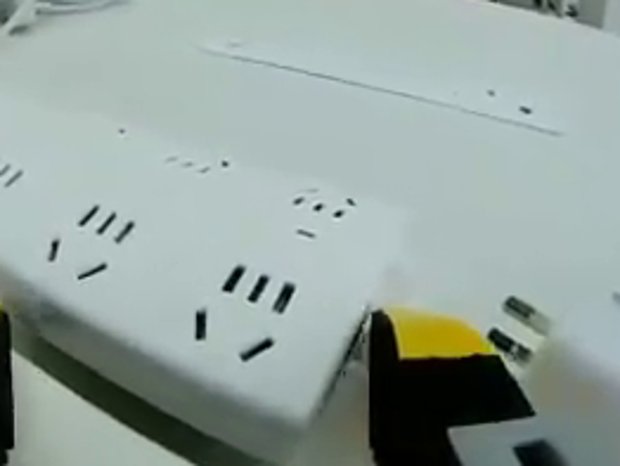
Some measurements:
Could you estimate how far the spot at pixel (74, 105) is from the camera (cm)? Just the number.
25.0
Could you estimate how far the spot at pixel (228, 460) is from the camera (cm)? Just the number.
11.1
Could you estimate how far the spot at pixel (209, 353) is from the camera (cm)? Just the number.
10.5
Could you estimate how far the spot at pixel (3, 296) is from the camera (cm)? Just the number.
12.0
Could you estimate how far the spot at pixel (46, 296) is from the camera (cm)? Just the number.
11.2
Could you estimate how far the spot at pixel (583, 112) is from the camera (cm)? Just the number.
34.3
